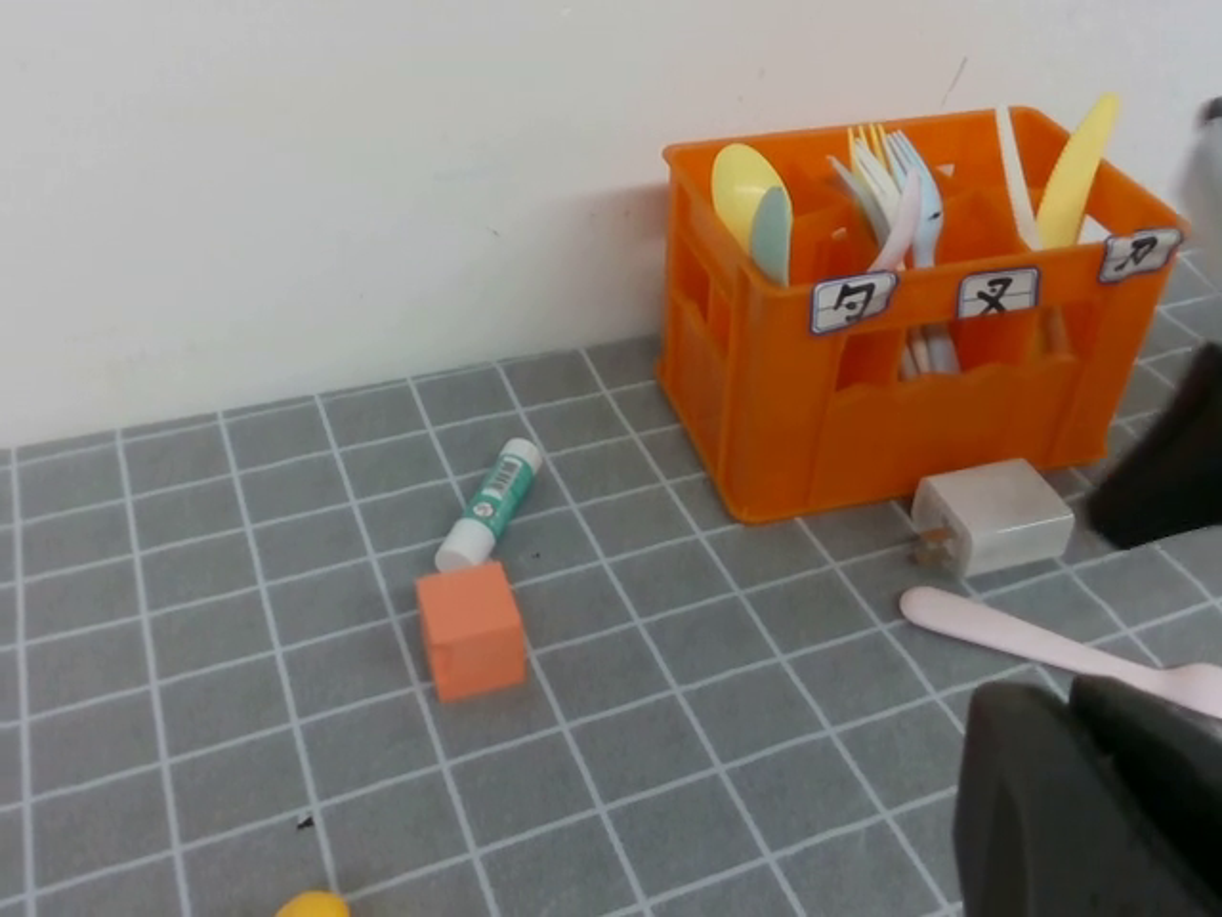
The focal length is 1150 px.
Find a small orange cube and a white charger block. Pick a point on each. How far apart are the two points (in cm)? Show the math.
Small orange cube: pixel (468, 610), depth ≈ 46.2 cm
White charger block: pixel (999, 516), depth ≈ 52.3 cm
Difference across the image ≈ 23.5 cm
Depth difference = 52.3 − 46.2 = 6.1 cm
Distance = √(difference across the image² + depth difference²) = √(23.5² + 6.1²) = 24.3 cm
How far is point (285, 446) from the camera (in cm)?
59.7
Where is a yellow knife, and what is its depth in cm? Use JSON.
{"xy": [1062, 209], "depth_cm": 55.1}
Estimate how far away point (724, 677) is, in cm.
48.5
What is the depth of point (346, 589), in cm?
51.9
